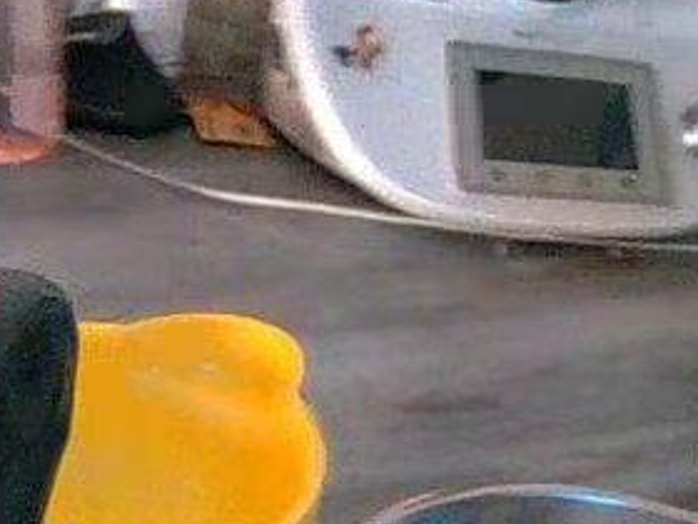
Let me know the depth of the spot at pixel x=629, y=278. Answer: About 519 mm from the camera.
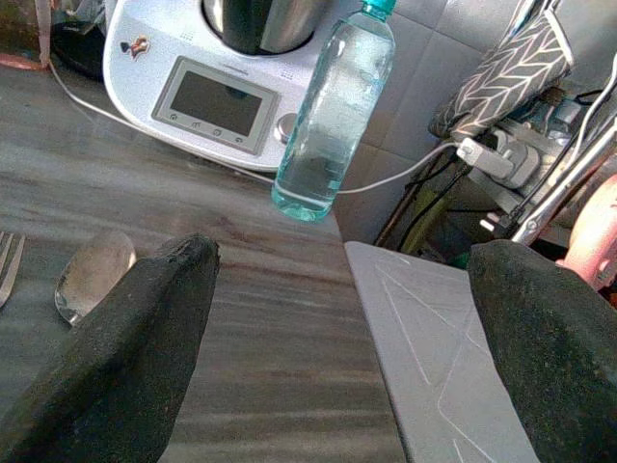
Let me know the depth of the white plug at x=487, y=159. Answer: About 534 mm from the camera.
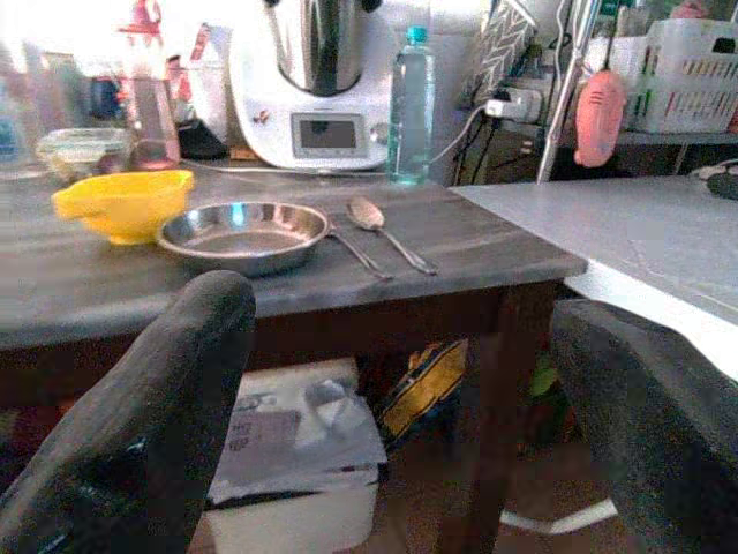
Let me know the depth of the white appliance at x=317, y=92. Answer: About 793 mm from the camera.
